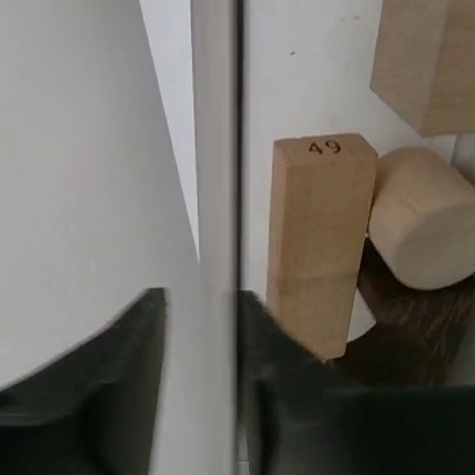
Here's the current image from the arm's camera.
- would moving the pale cylinder left put more distance between it and the gripper? Write 1 for yes and 0 for no.
= 0
- Starting from the pale cylinder, which way in the image do you go to reach the dark brown block at [417, 330]: up or down?
= down
- For the gripper to distance itself from the dark brown block at [417, 330], does it need to move left or right?
= left
